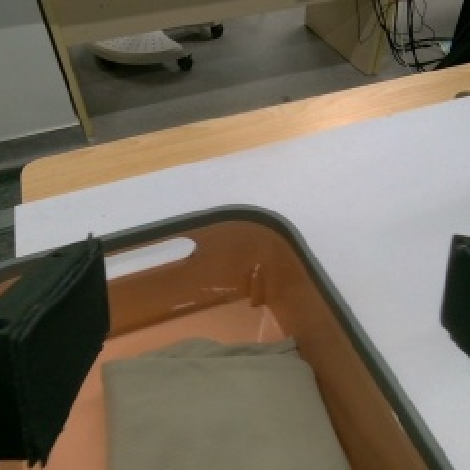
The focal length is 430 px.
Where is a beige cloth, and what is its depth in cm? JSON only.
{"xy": [214, 406], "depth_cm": 22.3}
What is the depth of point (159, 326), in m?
0.303
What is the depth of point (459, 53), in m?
1.398
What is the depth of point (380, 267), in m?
0.338
